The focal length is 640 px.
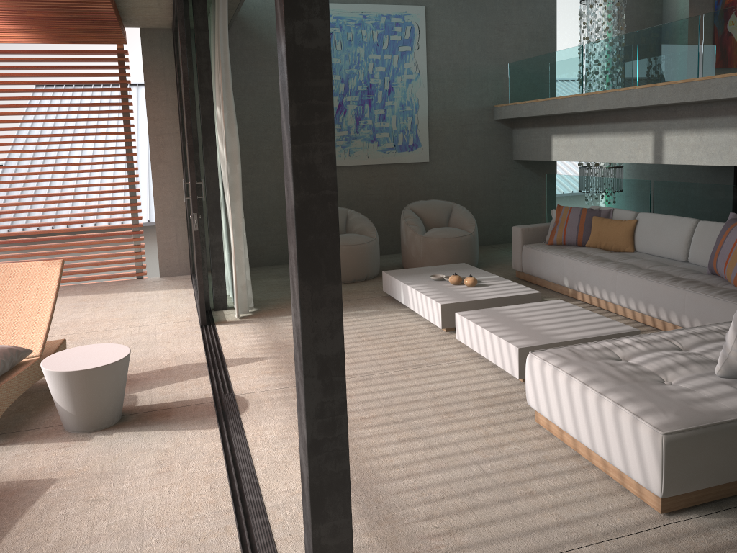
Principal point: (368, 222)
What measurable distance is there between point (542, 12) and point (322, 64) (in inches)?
320

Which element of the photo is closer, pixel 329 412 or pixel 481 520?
pixel 329 412

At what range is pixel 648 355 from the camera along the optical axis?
127 inches

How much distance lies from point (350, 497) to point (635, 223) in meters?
5.06

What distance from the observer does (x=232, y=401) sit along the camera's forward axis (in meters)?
3.86

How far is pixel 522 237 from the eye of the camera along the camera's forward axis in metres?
6.70

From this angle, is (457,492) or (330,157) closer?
(330,157)

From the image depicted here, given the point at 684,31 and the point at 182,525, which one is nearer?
the point at 182,525

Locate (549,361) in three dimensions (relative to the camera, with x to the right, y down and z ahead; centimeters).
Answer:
(91, 70, 321)

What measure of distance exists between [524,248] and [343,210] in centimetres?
221

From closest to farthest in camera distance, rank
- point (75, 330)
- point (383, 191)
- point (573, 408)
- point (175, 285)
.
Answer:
point (573, 408)
point (75, 330)
point (175, 285)
point (383, 191)

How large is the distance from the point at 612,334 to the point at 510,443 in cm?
128

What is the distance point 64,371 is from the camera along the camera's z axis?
3.42 metres

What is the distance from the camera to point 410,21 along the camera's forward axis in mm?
8356

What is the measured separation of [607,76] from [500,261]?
8.16 feet

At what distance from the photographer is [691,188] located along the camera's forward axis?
6656 millimetres

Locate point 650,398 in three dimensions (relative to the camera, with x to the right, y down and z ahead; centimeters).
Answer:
(121, 75, 273)

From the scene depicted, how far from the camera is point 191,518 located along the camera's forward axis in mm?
2690

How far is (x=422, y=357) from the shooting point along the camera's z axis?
452 cm

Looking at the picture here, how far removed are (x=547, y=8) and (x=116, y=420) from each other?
7827 mm

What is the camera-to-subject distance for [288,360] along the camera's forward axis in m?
4.56

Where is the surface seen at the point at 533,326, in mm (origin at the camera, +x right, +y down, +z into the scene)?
(1119, 701, 4310)

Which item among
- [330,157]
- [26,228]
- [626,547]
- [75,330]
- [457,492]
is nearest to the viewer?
[330,157]
